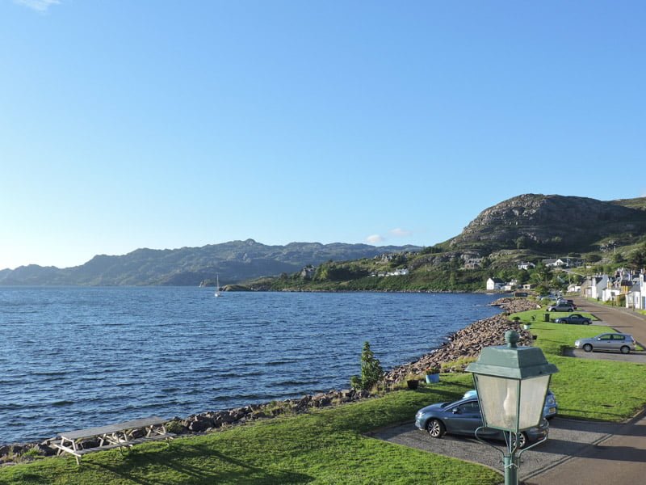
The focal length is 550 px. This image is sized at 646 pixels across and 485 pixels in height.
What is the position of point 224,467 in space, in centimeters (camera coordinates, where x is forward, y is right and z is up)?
(1762, -319, -725)

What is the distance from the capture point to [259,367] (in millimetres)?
48656

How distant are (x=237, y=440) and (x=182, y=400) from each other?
685 inches

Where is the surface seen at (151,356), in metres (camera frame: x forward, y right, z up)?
(56.34, -17.68, -11.69)

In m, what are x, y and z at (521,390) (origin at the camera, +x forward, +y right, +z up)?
(7.46, 2.70, -2.01)

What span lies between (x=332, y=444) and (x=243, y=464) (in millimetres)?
3715

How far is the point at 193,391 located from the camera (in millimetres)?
38938

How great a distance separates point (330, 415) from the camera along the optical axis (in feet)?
78.8

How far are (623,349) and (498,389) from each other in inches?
1653

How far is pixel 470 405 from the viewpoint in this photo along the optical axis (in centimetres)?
2081

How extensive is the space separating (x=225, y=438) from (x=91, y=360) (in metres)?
38.7

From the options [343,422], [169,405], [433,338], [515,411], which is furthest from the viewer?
[433,338]

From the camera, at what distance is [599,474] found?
54.7ft

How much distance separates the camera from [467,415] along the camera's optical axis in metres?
20.7

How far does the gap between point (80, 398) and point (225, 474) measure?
2525 centimetres

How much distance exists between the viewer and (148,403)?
1405 inches

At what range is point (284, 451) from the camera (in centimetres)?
1931

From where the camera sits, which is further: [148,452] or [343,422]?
[343,422]

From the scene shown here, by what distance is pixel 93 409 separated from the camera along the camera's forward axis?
34.8 meters

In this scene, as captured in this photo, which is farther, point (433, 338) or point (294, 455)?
point (433, 338)

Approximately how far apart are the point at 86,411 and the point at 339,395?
16314 mm

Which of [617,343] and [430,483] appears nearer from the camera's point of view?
[430,483]

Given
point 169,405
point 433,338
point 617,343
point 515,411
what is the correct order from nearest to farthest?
point 515,411, point 169,405, point 617,343, point 433,338
